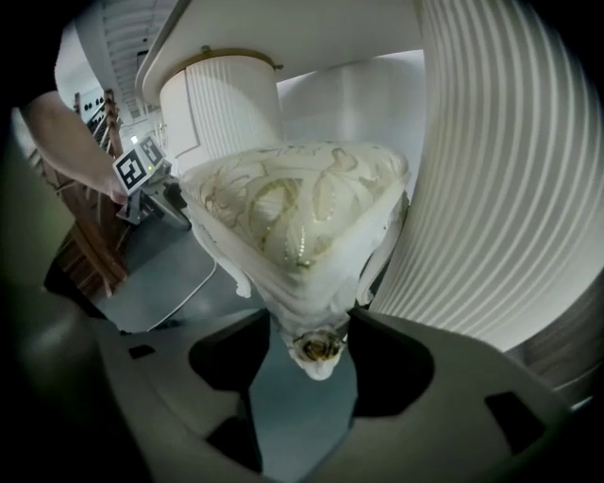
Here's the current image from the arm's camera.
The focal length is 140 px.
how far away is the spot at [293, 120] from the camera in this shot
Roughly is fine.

approximately 46 centimeters

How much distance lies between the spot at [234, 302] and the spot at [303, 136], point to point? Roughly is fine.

approximately 70 centimeters

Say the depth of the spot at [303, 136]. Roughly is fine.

approximately 51 centimeters

